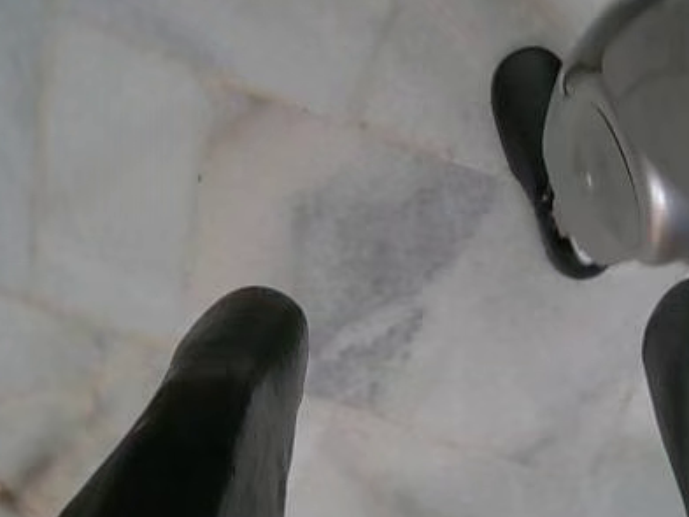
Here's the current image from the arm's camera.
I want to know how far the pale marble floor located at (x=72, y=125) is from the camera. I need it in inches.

25 inches

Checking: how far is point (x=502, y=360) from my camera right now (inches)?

24 inches

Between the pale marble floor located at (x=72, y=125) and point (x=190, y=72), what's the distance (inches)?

4 inches

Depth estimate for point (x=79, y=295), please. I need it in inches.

26 inches

